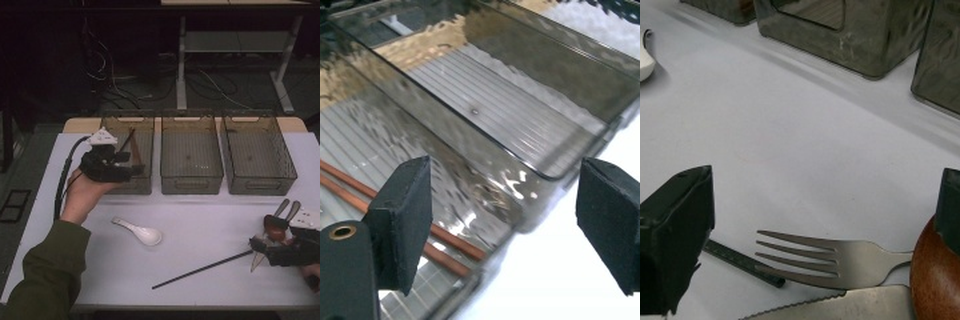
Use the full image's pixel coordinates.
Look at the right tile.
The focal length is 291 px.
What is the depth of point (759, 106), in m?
0.224
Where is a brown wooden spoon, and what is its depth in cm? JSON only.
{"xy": [946, 285], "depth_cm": 10.8}
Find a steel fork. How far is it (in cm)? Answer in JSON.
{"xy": [813, 256], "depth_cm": 14.0}
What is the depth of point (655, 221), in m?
0.060
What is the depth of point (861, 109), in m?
0.208
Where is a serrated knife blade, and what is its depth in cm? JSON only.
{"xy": [847, 306], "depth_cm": 12.3}
